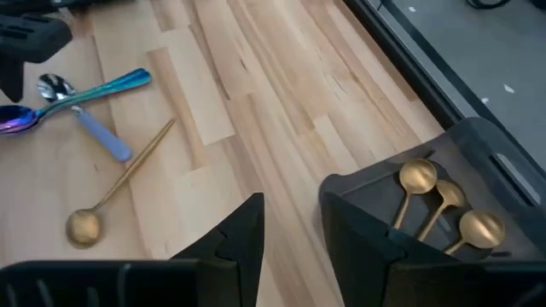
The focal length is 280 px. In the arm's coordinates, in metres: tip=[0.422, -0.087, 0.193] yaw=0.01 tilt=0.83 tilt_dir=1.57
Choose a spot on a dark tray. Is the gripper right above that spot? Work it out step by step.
Dark tray: pixel (478, 153)
Going straight down, the gripper lands at: (279, 260)
Gap right in the picture ≈ 0.205 m
Gap up in the picture ≈ 0.099 m
Picture right, in the arm's axes = (cos(yaw), sin(yaw)) = (cos(0.01), sin(0.01)) = (1.000, 0.010)
Picture up, in the arm's axes = (-sin(yaw), cos(yaw)) = (-0.010, 1.000)
Move = gap right × picture right + gap up × picture up = 0.205 × (1.000, 0.010) + 0.099 × (-0.010, 1.000) = (0.204, 0.101) m
New position = tip + move = (0.422, -0.087) + (0.204, 0.101) = (0.626, 0.014) m
Length of the move = √(0.204² + 0.101²) = 0.228 m
Lined up (within 0.02 m)? 0.228 ≥ 0.02, so no
